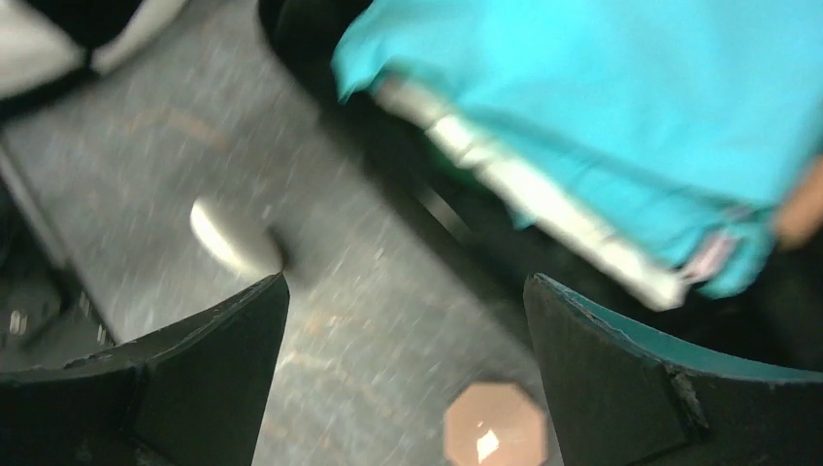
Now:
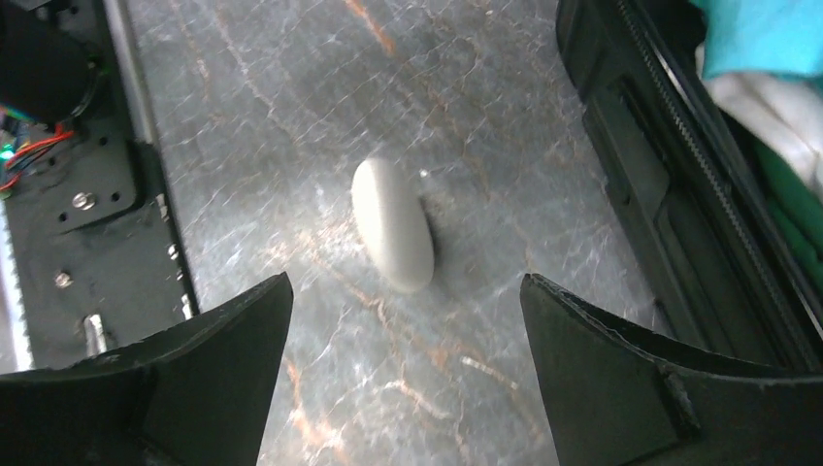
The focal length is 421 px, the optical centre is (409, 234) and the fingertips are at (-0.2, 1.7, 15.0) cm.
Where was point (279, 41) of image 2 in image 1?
[145, 165]
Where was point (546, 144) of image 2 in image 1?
[336, 168]
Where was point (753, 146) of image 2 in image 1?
[414, 131]
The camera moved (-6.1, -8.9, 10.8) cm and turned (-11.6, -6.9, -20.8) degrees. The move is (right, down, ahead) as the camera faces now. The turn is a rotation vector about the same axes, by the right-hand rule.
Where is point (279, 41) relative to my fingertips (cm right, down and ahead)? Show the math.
Same point in image 1: (145, 165)
Lens distortion: small
Without the rotation = (145, 165) rotated by (11.6, 6.9, 20.8) degrees = (250, -2)
Shift in y = -2 - 41 = -43 px
Pixels from centre = -2 - 234 = -236 px
Depth = (focal length * move down - pixels from centre * move ahead) / shift = (421 * (-8.9) - (-236) * 10.8) / (-43) = (-3746.9 - (-2548.8)) / (-43) = -1198.1 / (-43) = 27.9 cm
Right of the camera = (x - centre x) * depth / focal length = (279 - 409) * 27.9 / 421 = -8.6 cm
Down from the camera = (y - centre y) * depth / focal length = (41 - 234) * 27.9 / 421 = -12.8 cm
From the fingertips = (right, down, depth) - fingertips = (-8.6, -12.8, 27.9) - (-0.2, 1.7, 15.0) = (-8.4, -14.5, 12.9) cm
Would closing now pinch that exact spot? no
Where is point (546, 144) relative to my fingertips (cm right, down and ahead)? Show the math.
Same point in image 1: (336, 168)
Lens distortion: small
Without the rotation = (336, 168) rotated by (11.6, 6.9, 20.8) degrees = (429, 66)
Shift in x = 429 - 546 = -117 px
Pixels from centre = 429 - 409 = 20 px
Depth = (focal length * move right - pixels from centre * move ahead) / shift = (421 * (-6.1) - 20 * 10.8) / (-117) = (-2568.1 - 216) / (-117) = -2784.1 / (-117) = 23.8 cm
Right of the camera = (x - centre x) * depth / focal length = (546 - 409) * 23.8 / 421 = 7.7 cm
Down from the camera = (y - centre y) * depth / focal length = (144 - 234) * 23.8 / 421 = -5.1 cm
From the fingertips = (right, down, depth) - fingertips = (7.7, -5.1, 23.8) - (-0.2, 1.7, 15.0) = (7.9, -6.8, 8.8) cm
Would closing now pinch that exact spot? no
